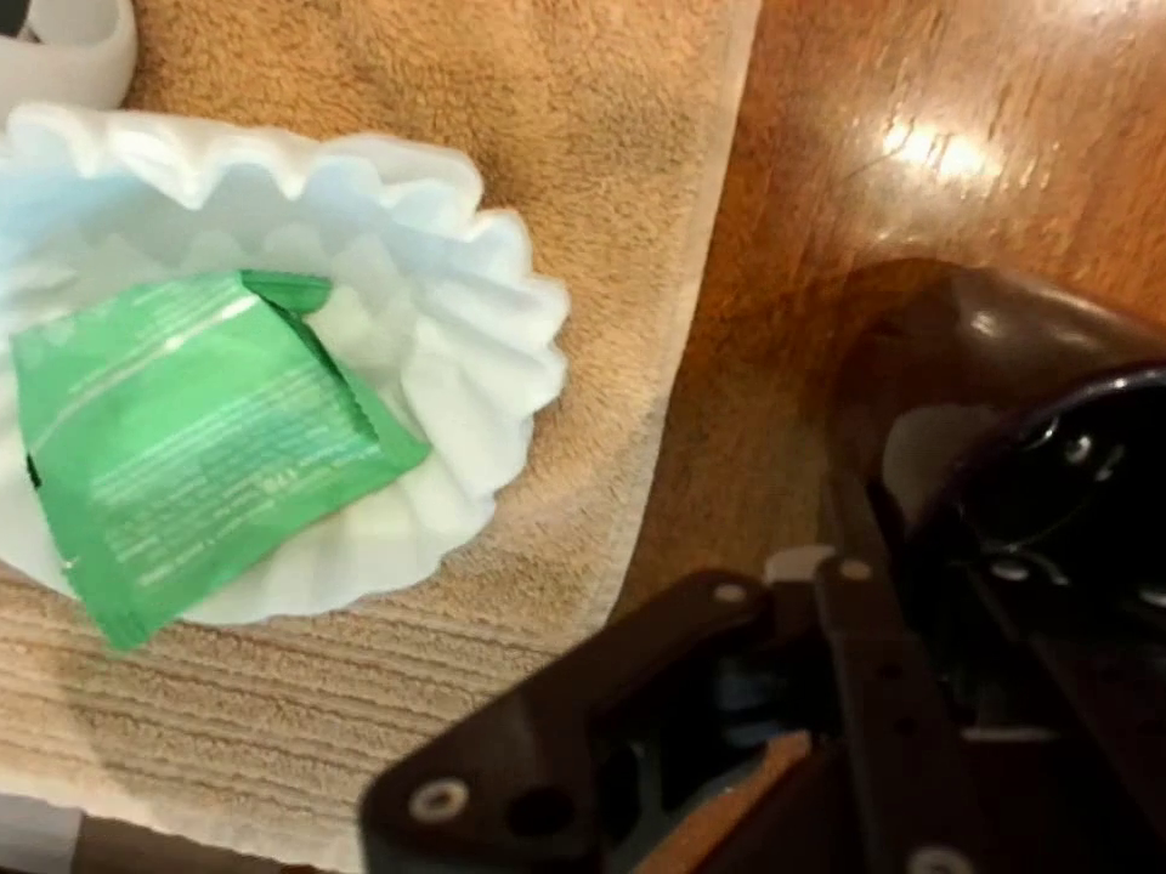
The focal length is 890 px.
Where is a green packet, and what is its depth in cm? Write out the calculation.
Location: (210, 425)
Edge pixels: (44, 512), (320, 342)
Apparent size = sqrt((320 - 44)^2 + (512 - 342)^2) = 324 px
Real size ≈ 8.3 cm
Depth = focal length * real size / apparent size = 890 * 8.3 / 324 = 22.8 cm
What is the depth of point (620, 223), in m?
0.244
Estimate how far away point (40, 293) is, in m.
0.230
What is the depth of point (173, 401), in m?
0.219
